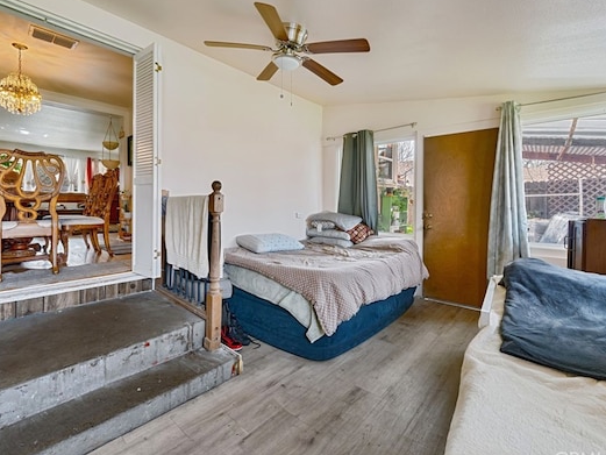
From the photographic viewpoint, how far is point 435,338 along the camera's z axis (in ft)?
9.53

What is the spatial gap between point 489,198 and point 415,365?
222cm

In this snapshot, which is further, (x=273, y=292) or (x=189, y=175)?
(x=189, y=175)

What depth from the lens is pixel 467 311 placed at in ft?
12.1

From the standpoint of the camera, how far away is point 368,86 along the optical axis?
3.64 meters

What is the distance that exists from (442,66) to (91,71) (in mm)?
4146

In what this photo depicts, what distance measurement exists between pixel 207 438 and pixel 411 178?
3798mm

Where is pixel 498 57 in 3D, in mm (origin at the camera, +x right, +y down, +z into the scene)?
(1662, -1466, 2664)

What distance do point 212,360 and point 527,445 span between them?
171cm

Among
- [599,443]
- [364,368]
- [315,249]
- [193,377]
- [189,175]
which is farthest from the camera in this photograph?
[315,249]

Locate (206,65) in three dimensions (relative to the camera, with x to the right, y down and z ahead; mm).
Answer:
(-1061, -1759, 3094)

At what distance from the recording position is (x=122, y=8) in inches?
90.1

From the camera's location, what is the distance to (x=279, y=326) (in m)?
2.47

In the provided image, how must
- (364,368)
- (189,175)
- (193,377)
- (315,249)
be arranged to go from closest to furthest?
(193,377) → (364,368) → (189,175) → (315,249)

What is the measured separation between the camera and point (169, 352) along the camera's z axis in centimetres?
195

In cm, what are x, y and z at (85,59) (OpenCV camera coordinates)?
(-258, -198, 325)

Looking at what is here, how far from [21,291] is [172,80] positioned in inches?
87.0

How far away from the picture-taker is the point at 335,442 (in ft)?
5.18

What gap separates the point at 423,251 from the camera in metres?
4.06

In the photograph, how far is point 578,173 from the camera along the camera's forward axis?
323cm

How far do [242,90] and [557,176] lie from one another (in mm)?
3590

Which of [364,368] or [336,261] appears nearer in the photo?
[364,368]

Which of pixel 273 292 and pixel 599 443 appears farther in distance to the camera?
pixel 273 292
